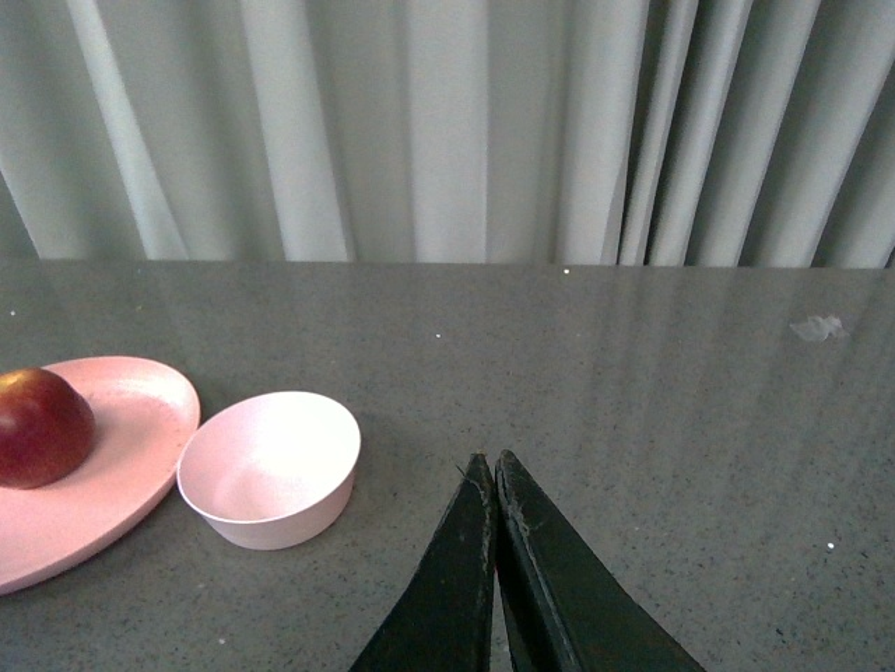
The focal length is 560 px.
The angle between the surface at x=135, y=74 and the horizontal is 87 deg.
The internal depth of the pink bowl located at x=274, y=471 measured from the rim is 0.04 m.
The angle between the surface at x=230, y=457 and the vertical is 37 deg.
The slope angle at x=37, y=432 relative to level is 70 deg.
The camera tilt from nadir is 58 deg.
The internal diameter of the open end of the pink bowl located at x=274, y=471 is 0.11 m.
